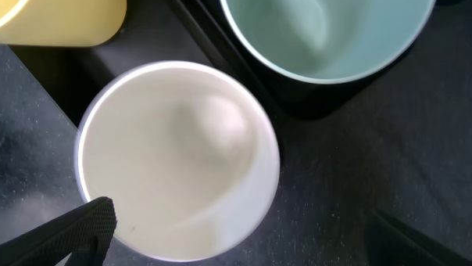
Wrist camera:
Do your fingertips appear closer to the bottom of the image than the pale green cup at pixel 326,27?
Yes.
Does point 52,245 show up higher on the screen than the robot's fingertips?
No.
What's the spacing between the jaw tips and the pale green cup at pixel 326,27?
137 millimetres.
